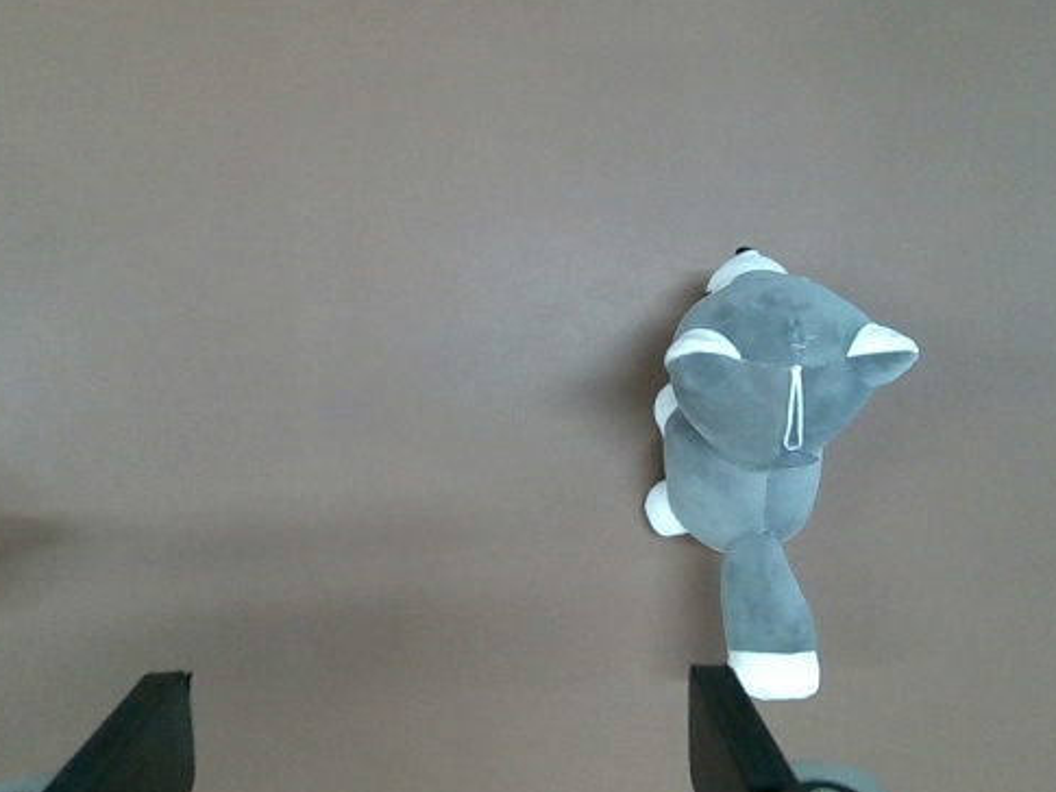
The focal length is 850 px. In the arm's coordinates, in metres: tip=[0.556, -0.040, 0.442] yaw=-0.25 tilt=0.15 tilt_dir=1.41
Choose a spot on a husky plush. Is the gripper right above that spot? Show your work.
Husky plush: at (776, 362)
Going straight down, the gripper lands at: (486, 477)
Error right in the picture ≈ 0.164 m
Error up in the picture ≈ 0.074 m
Picture right, in the arm's axes = (cos(yaw), sin(yaw)) = (cos(-0.25), sin(-0.25)) = (0.969, -0.247)
Picture up, in the arm's axes = (-sin(yaw), cos(yaw)) = (0.247, 0.969)
Move = error right * picture right + error up * picture up = 0.164 * (0.969, -0.247) + 0.074 * (0.247, 0.969) = (0.177, 0.031) m
New position = tip + move = (0.556, -0.040) + (0.177, 0.031) = (0.733, -0.009) m
Distance to move = sqrt(0.177^2 + 0.031^2) = 0.180 m
Lined up (within 0.02 m)? 0.180 >= 0.02, so no
